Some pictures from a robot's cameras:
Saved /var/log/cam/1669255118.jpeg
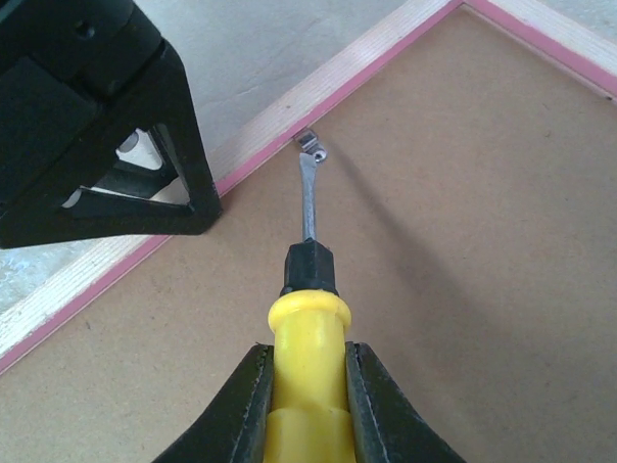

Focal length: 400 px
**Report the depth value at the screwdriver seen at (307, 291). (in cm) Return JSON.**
{"estimate_cm": 8.7}

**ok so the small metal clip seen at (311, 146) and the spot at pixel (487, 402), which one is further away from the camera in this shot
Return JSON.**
{"estimate": "small metal clip seen at (311, 146)"}

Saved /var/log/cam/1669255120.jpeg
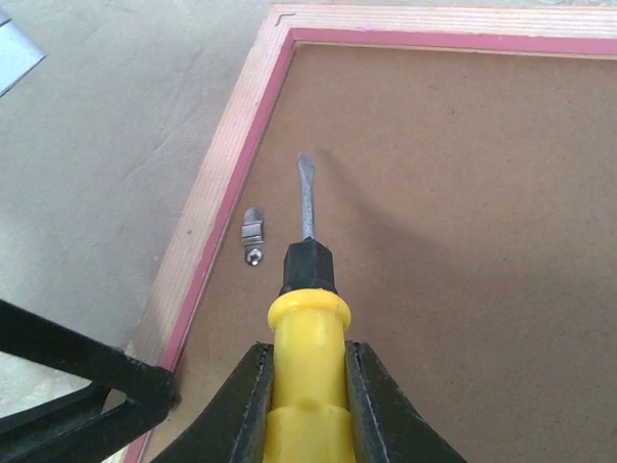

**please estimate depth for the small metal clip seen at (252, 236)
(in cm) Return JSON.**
{"estimate_cm": 15.5}

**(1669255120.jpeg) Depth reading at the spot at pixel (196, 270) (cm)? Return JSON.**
{"estimate_cm": 15.3}

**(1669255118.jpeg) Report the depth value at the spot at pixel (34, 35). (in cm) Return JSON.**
{"estimate_cm": 6.9}

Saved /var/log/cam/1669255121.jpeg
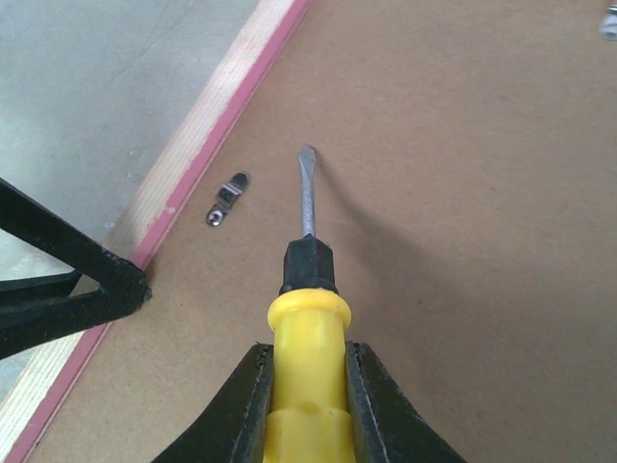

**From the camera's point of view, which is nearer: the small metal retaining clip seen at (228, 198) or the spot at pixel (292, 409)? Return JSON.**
{"estimate": "spot at pixel (292, 409)"}

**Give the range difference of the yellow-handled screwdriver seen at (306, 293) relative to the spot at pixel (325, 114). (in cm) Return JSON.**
{"estimate_cm": -6.2}

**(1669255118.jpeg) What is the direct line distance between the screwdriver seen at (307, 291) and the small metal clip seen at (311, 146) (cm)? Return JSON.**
{"estimate_cm": 9.9}

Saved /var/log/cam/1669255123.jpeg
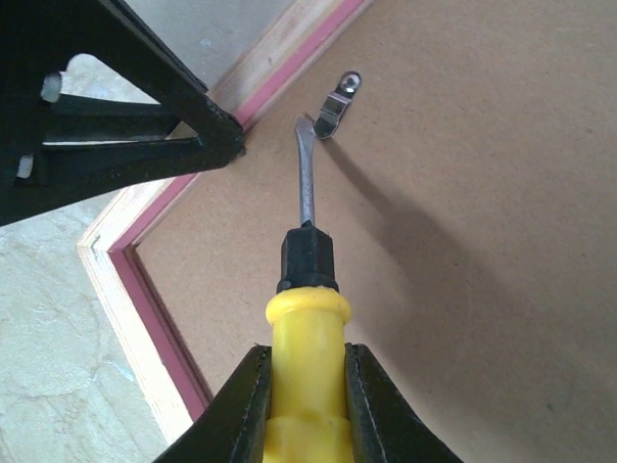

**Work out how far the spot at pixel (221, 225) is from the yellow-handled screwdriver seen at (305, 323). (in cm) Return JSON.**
{"estimate_cm": 7.4}

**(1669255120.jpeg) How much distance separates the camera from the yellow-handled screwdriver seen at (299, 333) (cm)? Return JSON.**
{"estimate_cm": 8.3}

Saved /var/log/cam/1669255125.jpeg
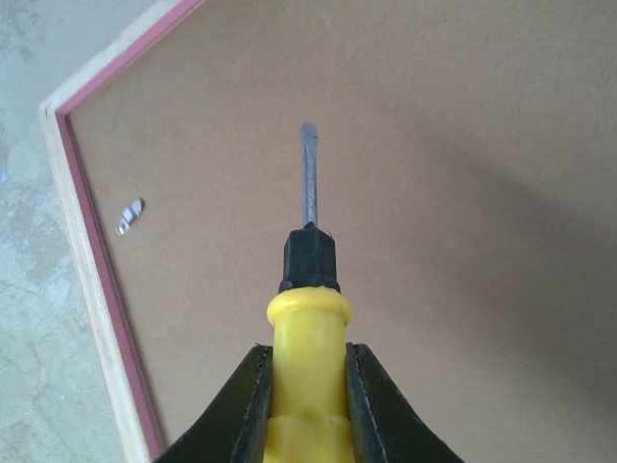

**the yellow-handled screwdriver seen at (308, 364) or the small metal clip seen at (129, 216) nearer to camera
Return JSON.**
{"estimate": "yellow-handled screwdriver"}

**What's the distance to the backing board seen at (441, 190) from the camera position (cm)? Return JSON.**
{"estimate_cm": 16.6}

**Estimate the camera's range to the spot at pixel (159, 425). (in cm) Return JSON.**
{"estimate_cm": 20.1}

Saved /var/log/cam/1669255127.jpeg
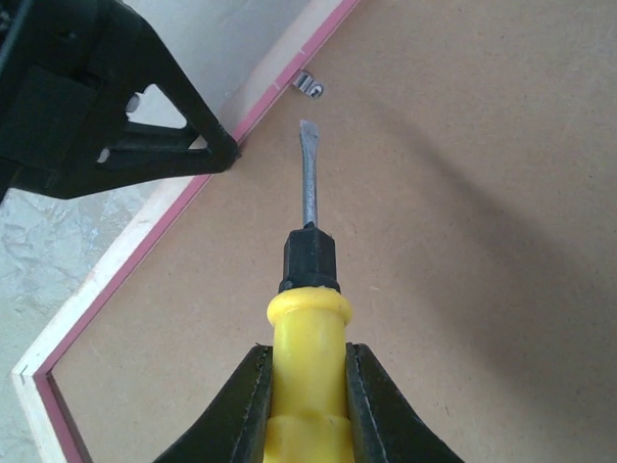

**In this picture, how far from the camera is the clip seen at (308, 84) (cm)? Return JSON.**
{"estimate_cm": 18.4}

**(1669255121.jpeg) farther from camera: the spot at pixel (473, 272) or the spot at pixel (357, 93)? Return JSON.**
{"estimate": "spot at pixel (357, 93)"}

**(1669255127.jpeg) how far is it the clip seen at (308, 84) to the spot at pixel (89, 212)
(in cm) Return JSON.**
{"estimate_cm": 16.0}

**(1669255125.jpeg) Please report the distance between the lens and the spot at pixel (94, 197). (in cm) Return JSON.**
{"estimate_cm": 25.1}

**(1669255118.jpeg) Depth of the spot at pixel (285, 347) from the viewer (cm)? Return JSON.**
{"estimate_cm": 8.2}

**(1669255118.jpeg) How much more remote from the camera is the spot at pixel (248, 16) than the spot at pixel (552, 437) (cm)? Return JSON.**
{"estimate_cm": 9.6}

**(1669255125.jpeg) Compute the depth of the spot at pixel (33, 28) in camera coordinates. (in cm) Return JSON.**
{"estimate_cm": 32.0}

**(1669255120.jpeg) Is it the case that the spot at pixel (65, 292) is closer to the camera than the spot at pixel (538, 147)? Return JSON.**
{"estimate": false}

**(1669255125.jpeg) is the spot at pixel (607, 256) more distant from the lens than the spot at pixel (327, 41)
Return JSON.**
{"estimate": false}

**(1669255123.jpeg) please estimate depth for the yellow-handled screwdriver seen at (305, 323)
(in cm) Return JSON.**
{"estimate_cm": 8.6}

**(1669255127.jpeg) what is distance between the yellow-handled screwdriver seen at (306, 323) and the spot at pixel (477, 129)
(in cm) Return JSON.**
{"estimate_cm": 11.0}

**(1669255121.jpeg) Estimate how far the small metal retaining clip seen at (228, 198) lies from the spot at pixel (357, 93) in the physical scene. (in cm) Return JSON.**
{"estimate_cm": 6.2}

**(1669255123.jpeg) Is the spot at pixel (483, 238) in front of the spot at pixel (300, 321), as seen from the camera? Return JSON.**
{"estimate": false}

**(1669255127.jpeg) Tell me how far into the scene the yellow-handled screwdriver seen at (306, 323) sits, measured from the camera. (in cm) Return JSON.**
{"estimate_cm": 8.2}

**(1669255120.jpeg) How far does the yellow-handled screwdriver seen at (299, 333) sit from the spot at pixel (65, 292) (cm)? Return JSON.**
{"estimate_cm": 14.2}

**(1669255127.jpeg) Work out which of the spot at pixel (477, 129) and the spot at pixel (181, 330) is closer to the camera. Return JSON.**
{"estimate": "spot at pixel (477, 129)"}

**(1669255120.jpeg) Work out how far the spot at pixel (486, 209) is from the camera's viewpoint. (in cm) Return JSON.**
{"estimate_cm": 13.8}

